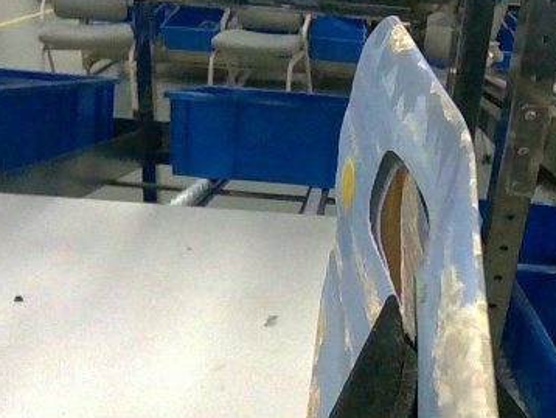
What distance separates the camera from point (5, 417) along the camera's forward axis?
51.8 centimetres

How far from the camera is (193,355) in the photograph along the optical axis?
582 mm

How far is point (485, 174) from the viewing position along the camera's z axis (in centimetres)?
98.8

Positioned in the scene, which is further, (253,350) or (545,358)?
(545,358)

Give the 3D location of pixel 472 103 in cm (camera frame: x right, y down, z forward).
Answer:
(24.3, -13.2, 75.1)

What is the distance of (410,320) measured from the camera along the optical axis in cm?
8.2

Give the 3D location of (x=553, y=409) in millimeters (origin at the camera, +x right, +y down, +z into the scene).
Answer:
(417, 305, 919)

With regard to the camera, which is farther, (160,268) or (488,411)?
(160,268)

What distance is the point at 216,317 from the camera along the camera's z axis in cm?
63.2

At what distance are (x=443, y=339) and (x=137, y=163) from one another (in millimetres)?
1475

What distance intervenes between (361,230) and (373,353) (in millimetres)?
54

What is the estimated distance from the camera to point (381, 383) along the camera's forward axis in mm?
74

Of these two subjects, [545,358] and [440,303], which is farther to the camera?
[545,358]

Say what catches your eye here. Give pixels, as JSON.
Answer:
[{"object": "flower gift bag", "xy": [437, 120]}]

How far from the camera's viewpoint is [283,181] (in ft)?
4.13

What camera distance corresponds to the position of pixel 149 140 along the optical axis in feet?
5.11

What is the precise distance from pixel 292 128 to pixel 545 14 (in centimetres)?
58.9
